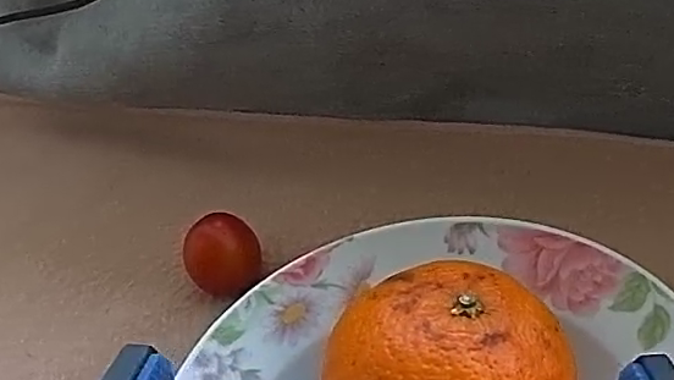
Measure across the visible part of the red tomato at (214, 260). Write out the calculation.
Real size ≈ 3.1 cm
Edge pixels: (192, 278), (252, 230)
Size in the image = √((252 − 192)² + (278 − 230)²) = 77 px
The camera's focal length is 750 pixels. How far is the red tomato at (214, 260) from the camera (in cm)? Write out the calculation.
Depth = focal length × real size / size in the image = 750 × 3.1 / 77 = 30.2 cm
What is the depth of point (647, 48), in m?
0.272
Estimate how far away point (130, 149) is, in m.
0.373
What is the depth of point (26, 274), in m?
0.322
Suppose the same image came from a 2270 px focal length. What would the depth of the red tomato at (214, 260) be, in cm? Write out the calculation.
Depth = focal length × real size / size in the image = 2270 × 3.1 / 77 = 91.4 cm
